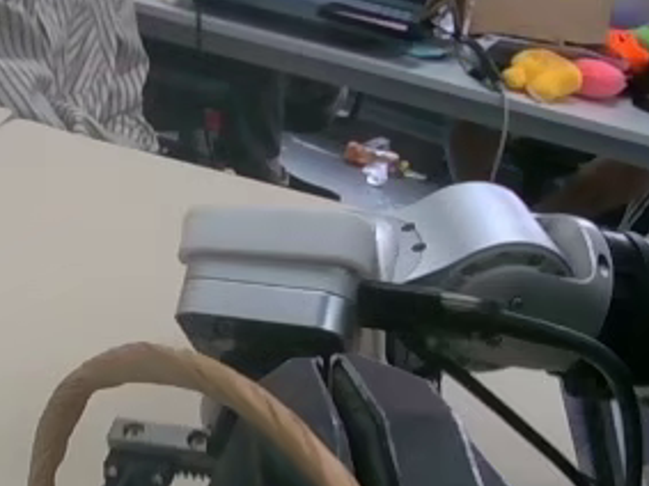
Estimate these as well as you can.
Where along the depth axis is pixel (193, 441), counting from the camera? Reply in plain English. The camera sees pixel (193, 441) at a depth of 22.1 cm.
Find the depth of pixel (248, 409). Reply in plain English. The camera depth at pixel (248, 409) is 7.1 cm.
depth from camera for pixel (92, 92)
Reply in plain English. Pixel (92, 92) is at a depth of 114.4 cm.
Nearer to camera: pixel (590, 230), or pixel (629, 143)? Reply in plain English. Of pixel (590, 230) and pixel (629, 143), the lower depth value goes to pixel (590, 230).
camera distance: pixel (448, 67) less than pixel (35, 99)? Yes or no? No.
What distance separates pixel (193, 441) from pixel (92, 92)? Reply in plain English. The direct distance between pixel (193, 441) and pixel (92, 92) works out to 99.0 cm.
